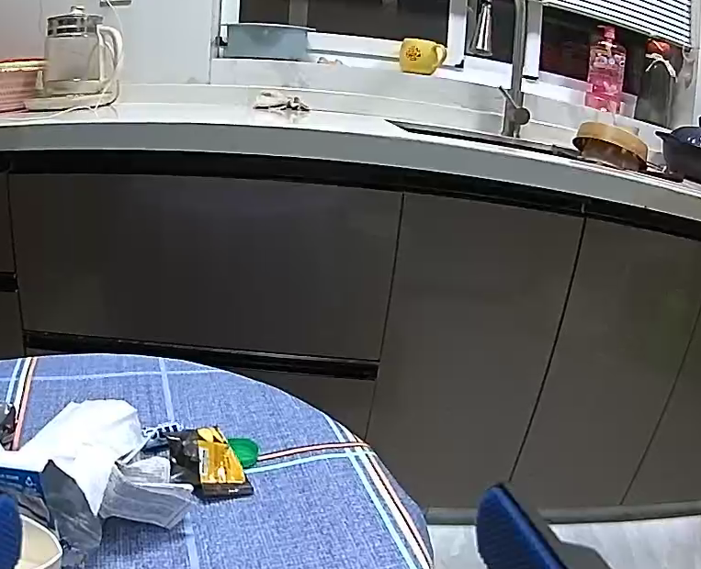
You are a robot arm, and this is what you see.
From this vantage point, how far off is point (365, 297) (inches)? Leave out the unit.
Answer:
37.8
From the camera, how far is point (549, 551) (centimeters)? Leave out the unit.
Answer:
8.9
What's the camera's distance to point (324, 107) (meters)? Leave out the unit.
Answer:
1.373
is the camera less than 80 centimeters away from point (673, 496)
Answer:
nope
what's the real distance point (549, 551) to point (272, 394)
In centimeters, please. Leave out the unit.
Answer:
49.1
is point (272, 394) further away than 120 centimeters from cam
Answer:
nope
